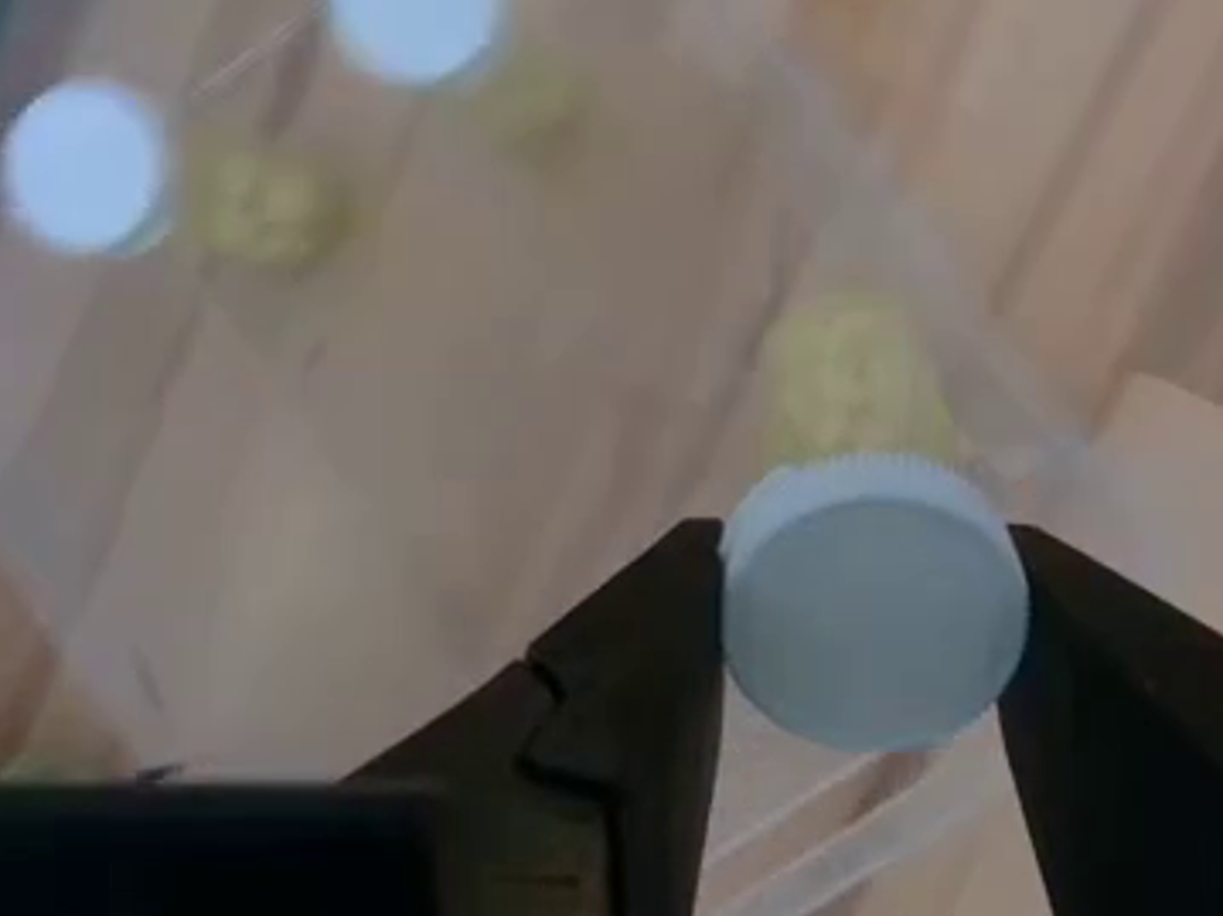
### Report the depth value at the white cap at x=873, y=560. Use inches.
3.6 in.

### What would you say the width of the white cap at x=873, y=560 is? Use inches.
1.0 in.

